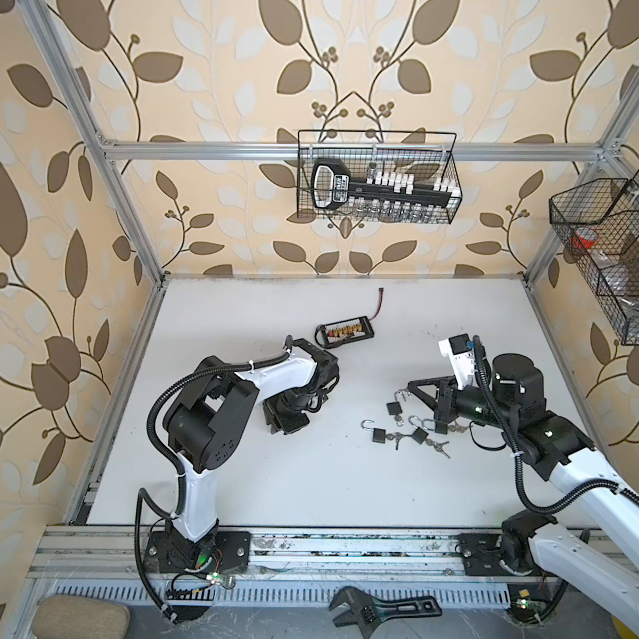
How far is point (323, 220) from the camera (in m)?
1.124
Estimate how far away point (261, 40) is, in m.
0.780
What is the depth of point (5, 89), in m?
0.702
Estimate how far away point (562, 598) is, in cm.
69.9
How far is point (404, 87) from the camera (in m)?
0.843
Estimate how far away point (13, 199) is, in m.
0.714
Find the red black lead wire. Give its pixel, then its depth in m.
(381, 290), 1.189 m
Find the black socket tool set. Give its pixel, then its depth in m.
(377, 196), 0.875 m
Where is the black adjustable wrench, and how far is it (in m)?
(365, 612), 0.684 m
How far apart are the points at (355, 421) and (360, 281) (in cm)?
46.9
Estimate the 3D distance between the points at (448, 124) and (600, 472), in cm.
75.6
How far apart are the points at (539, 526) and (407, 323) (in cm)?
58.1
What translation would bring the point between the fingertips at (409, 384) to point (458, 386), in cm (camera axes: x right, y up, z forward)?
6.5, 1.0, -8.0
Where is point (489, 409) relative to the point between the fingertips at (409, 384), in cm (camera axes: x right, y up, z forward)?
10.6, -2.2, -11.0
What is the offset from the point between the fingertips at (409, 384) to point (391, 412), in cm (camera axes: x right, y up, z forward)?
0.1, -10.0, 19.0
